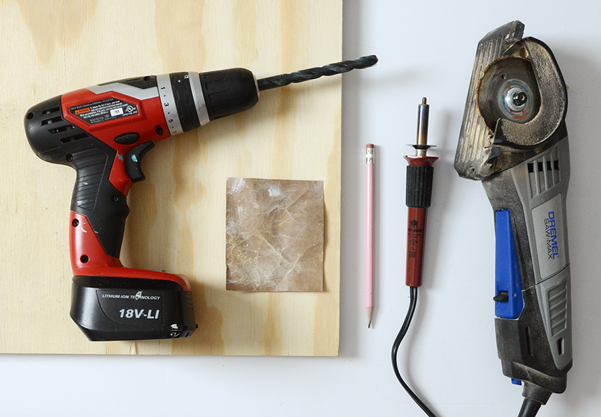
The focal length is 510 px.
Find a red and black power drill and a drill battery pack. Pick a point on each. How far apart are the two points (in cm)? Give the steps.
Red and black power drill: pixel (113, 170), depth ≈ 47.3 cm
Drill battery pack: pixel (131, 309), depth ≈ 44.7 cm
Gap across the image ≈ 12.6 cm
Depth gap = 47.3 - 44.7 = 2.6 cm
Total distance = sqrt(gap across the image^2 + depth gap^2) = sqrt(12.6^2 + 2.6^2) = 12.9 cm
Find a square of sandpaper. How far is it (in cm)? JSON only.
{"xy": [274, 235], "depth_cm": 51.7}
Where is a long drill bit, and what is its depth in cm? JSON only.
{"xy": [316, 72], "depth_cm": 49.4}
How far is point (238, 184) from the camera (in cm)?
51.7
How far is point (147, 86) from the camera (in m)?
0.47
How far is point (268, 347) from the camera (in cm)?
51.5
